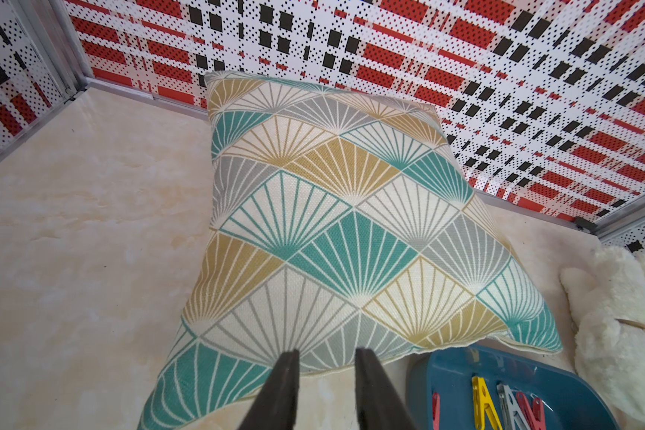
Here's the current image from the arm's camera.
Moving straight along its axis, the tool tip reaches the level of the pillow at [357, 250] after 4.7 in.
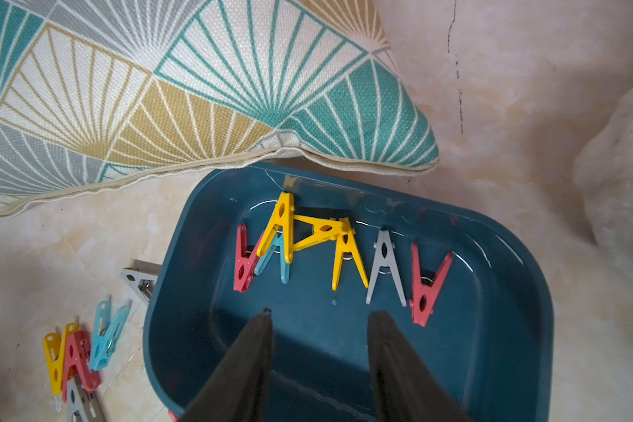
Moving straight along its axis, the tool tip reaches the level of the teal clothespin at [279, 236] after 5.2 in.
